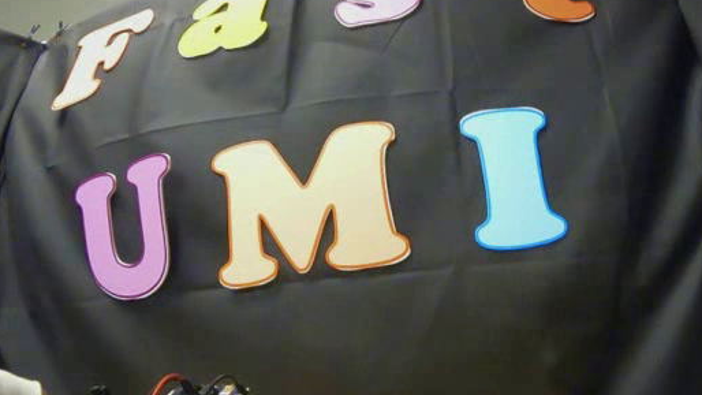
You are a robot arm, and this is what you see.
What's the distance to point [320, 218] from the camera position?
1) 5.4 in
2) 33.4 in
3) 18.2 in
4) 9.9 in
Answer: 2
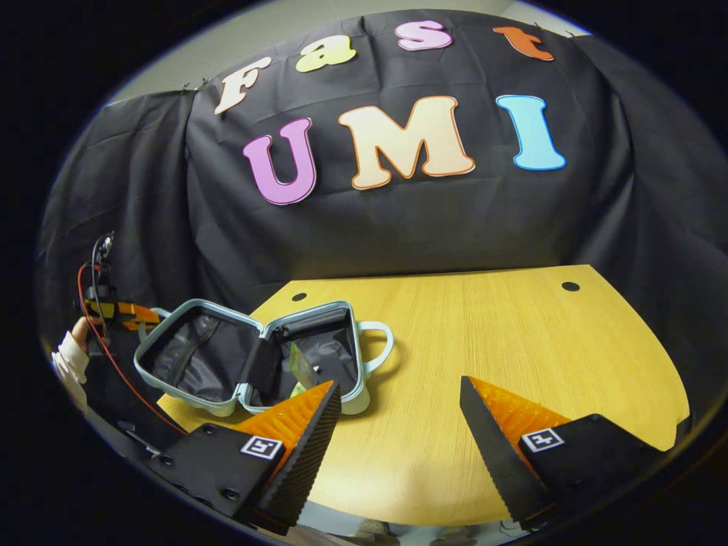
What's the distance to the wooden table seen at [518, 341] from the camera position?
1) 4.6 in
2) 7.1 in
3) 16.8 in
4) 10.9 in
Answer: 3
